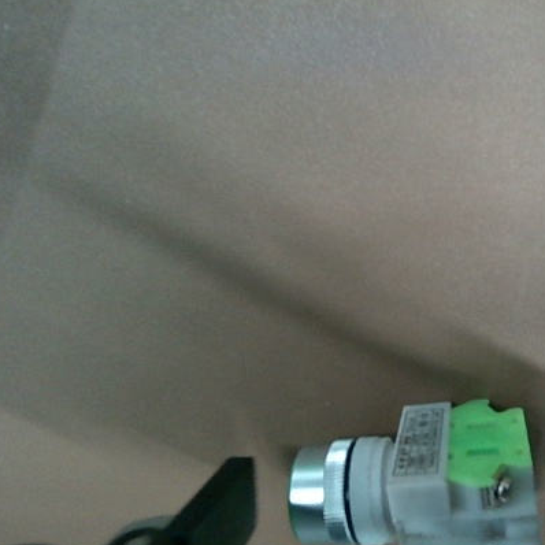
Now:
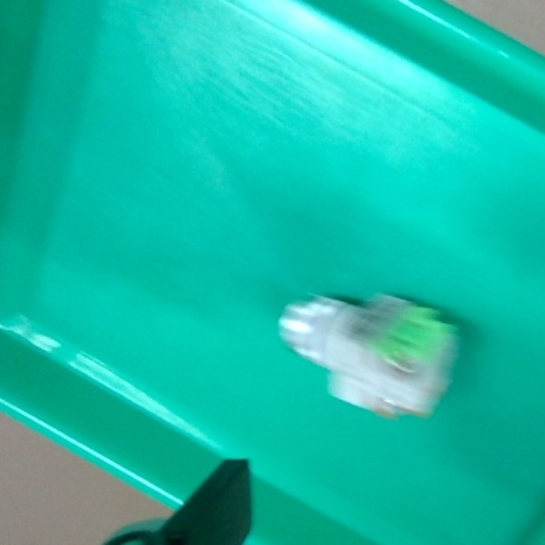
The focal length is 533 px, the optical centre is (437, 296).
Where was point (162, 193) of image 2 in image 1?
out of view
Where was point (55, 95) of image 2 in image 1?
out of view
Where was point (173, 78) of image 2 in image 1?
out of view
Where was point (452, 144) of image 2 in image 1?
out of view
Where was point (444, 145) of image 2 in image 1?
out of view
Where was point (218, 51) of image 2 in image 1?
out of view
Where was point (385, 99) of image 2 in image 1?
out of view
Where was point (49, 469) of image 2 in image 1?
out of view
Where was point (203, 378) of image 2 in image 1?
out of view
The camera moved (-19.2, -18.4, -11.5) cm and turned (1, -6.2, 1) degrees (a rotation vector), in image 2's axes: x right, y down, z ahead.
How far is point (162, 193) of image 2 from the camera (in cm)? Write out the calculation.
Same point in image 1: out of view, so can't triangulate
Depth: about 23.1 cm
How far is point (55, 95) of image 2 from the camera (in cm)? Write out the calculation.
Same point in image 1: out of view, so can't triangulate
Depth: about 22.5 cm
